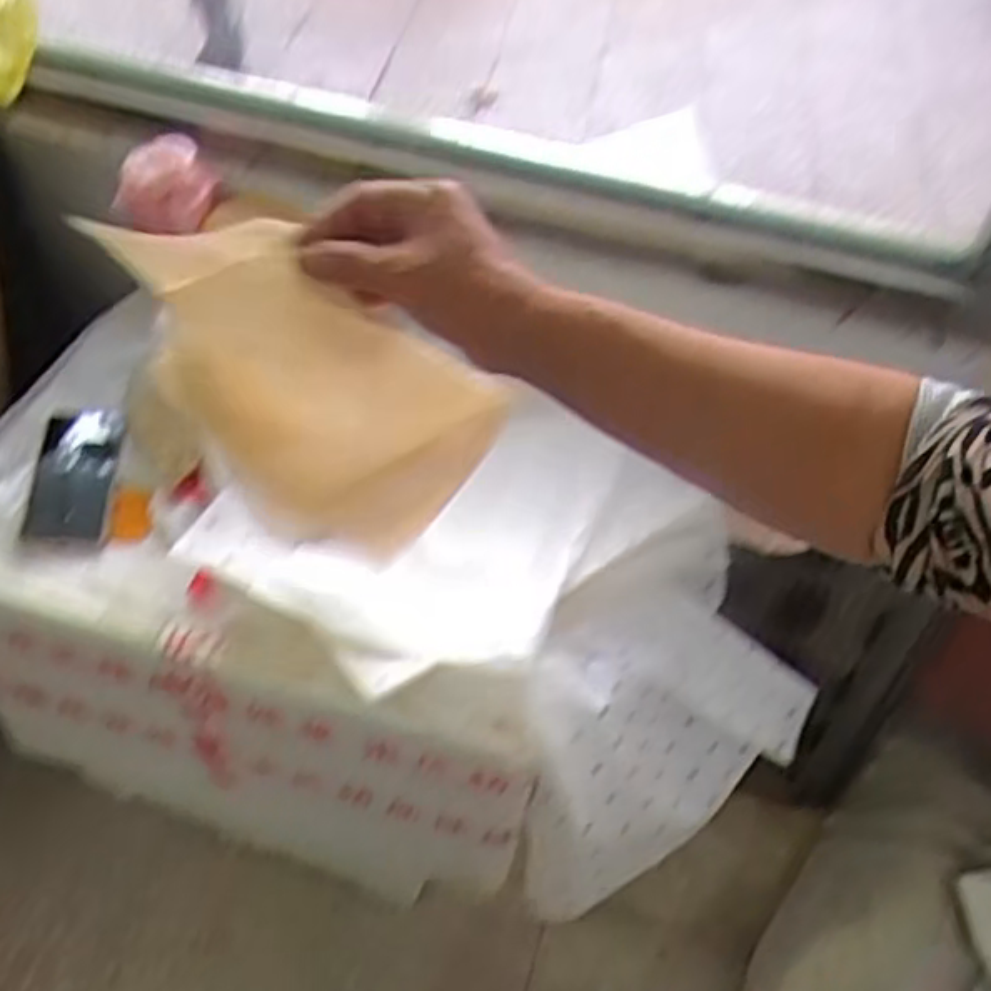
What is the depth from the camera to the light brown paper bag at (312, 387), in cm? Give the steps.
Edges: (68, 218), (442, 508)
Real size across the view ≈ 30.9 cm
Size in the image = √((442 − 68)² + (508 − 218)²) = 473 px
Focal length ≈ 1010 px
Distance from the camera = focal length × real size / size in the image = 1010 × 30.9 / 473 = 66.0 cm
